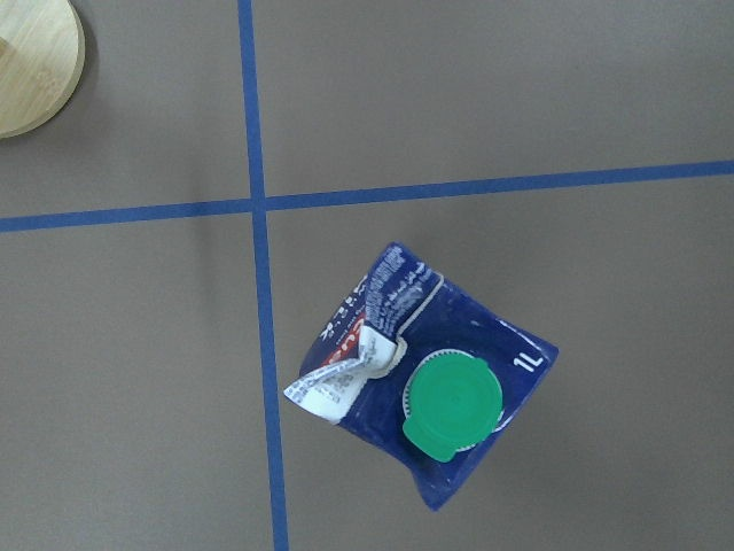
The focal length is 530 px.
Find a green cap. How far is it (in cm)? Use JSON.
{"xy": [454, 390], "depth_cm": 17.6}
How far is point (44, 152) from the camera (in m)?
0.38
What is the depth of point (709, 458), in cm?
36.8
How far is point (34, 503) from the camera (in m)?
0.37
